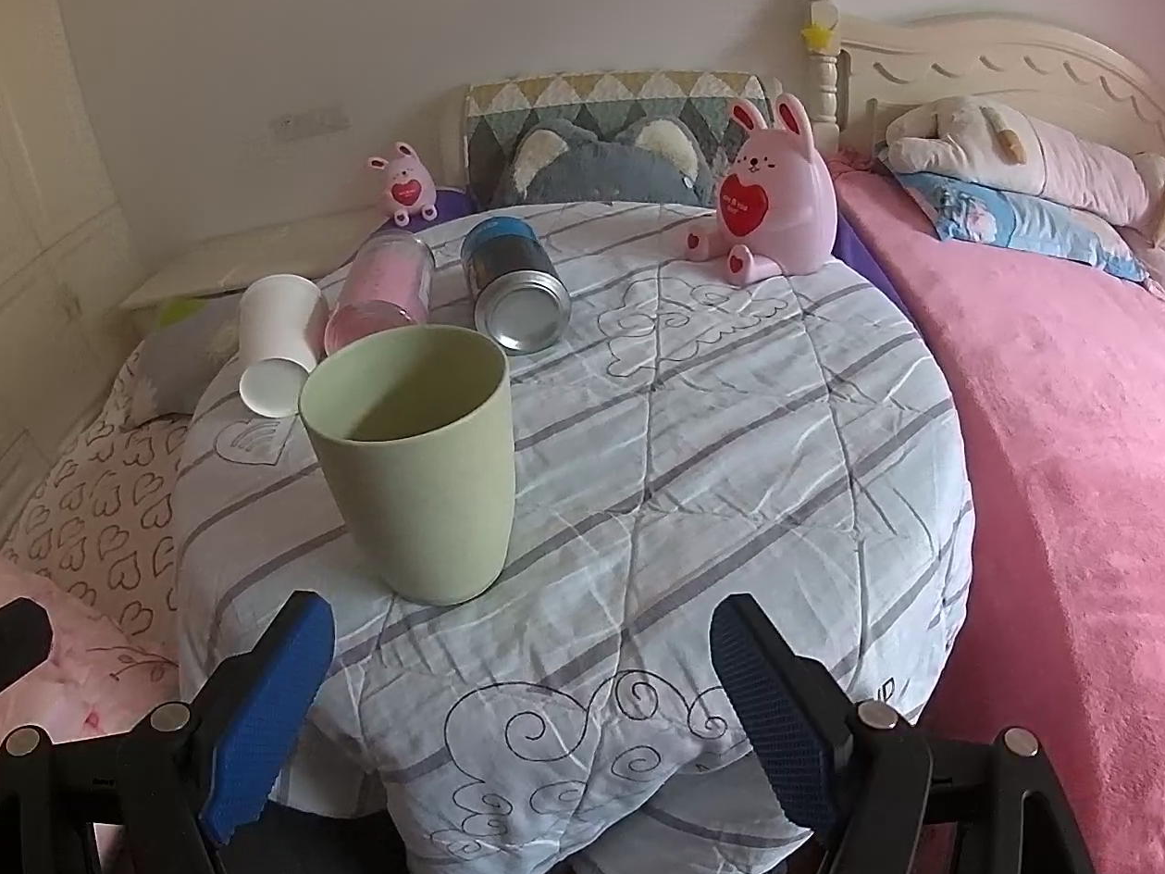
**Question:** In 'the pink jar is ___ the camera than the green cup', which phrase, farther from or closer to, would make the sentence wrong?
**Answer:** closer to

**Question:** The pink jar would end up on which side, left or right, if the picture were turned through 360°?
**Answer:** left

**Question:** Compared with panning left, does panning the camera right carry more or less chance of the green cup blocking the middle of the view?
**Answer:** less

